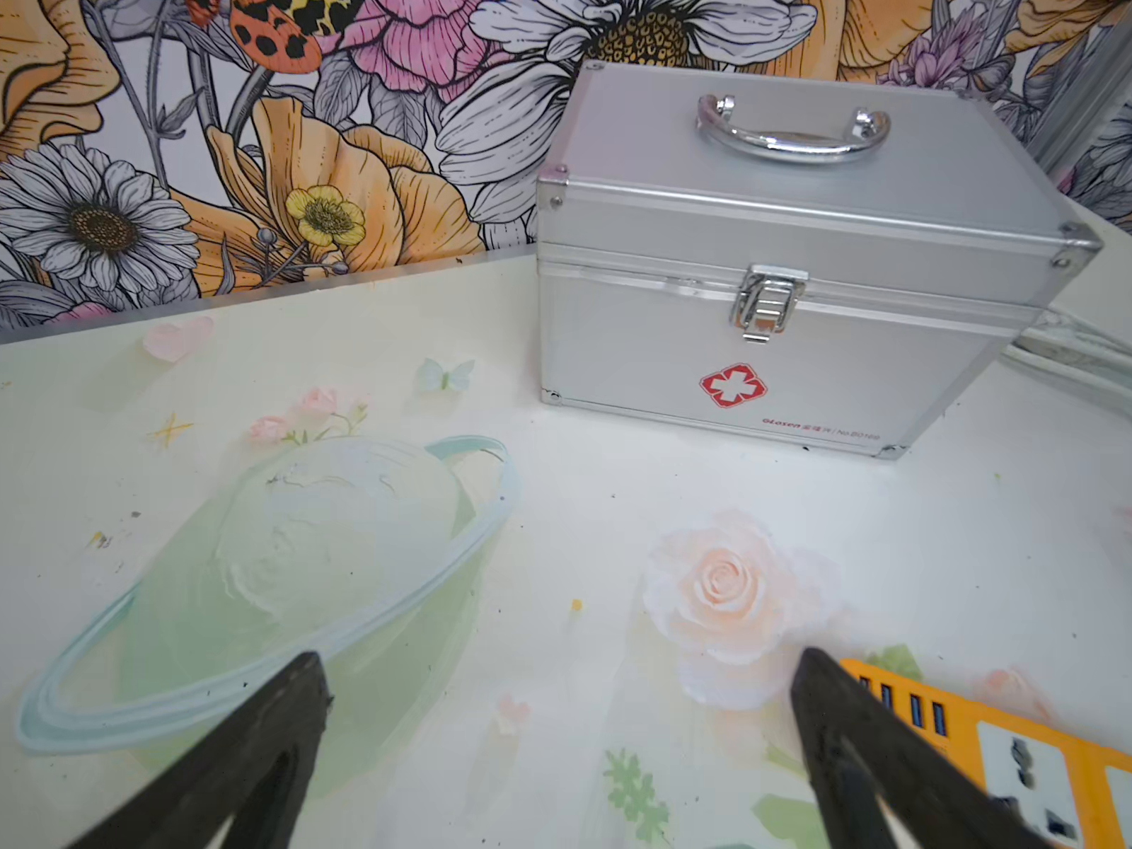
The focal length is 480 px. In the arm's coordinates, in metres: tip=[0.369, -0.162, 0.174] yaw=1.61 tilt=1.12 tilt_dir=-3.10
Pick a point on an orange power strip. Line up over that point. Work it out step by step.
Orange power strip: pixel (1086, 794)
Where the gripper would land: (564, 750)
Offset right in the picture ~ 0.220 m
Offset up in the picture ~ -0.017 m
Picture right, in the arm's axes = (cos(yaw), sin(yaw)) = (cos(1.61), sin(1.61)) = (-0.039, 0.999)
Picture up, in the arm's axes = (-sin(yaw), cos(yaw)) = (-0.999, -0.039)
Move = offset right * picture right + offset up * picture up = 0.220 * (-0.039, 0.999) + (-0.017) * (-0.999, -0.039) = (0.008, 0.220) m
Target = tip + move = (0.369, -0.162) + (0.008, 0.220) = (0.377, 0.058) m
Distance to move = sqrt(0.008**2 + 0.220**2) = 0.220 m
Lined up already (within 0.02 m)? 0.220 >= 0.02, so no
